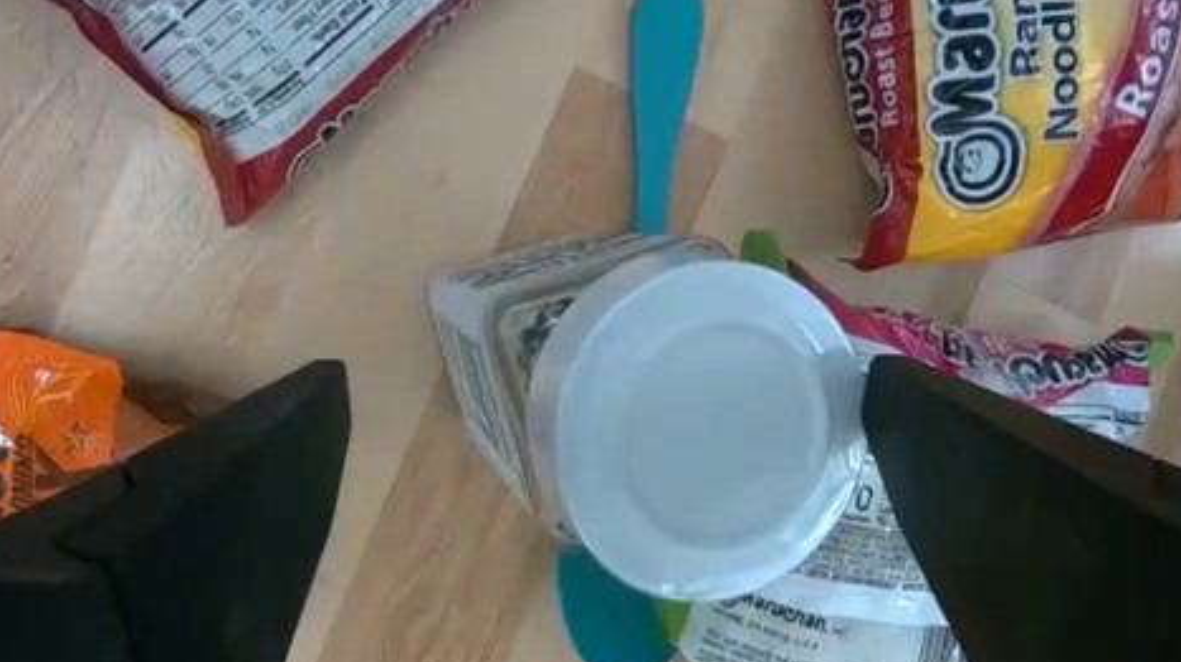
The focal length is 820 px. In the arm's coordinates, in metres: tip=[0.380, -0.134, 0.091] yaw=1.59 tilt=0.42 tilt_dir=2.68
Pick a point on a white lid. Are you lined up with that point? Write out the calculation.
White lid: at (706, 425)
Where the gripper would land: (622, 396)
Gap right in the image ≈ 0.009 m
Gap up in the image ≈ -0.003 m
Image right, in the arm's axes = (cos(yaw), sin(yaw)) = (cos(1.59), sin(1.59)) = (-0.019, 1.000)
Image up, in the arm's axes = (-sin(yaw), cos(yaw)) = (-1.000, -0.019)
Move = gap right × image right + gap up × image up = 0.009 × (-0.019, 1.000) + (-0.003) × (-1.000, -0.019) = (0.003, 0.009) m
Target = tip + move = (0.380, -0.134) + (0.003, 0.009) = (0.383, -0.125) m
Distance to move = √(0.003² + 0.009²) = 0.009 m
Lined up (within 0.02 m)? 0.009 < 0.02, so yes
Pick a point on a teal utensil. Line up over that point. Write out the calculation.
Teal utensil: at (661, 46)
Where the gripper would land: (622, 396)
Gap right in the image ≈ 0.039 m
Gap up in the image ≈ 0.074 m
Image right, in the arm's axes = (cos(yaw), sin(yaw)) = (cos(1.59), sin(1.59)) = (-0.019, 1.000)
Image up, in the arm's axes = (-sin(yaw), cos(yaw)) = (-1.000, -0.019)
Move = gap right × image right + gap up × image up = 0.039 × (-0.019, 1.000) + 0.074 × (-1.000, -0.019) = (-0.075, 0.038) m
Target = tip + move = (0.380, -0.134) + (-0.075, 0.038) = (0.305, -0.096) m
Distance to move = √((-0.075)² + 0.038²) = 0.084 m
Lined up to begin with (within 0.02 m)? 0.084 ≥ 0.02, so no
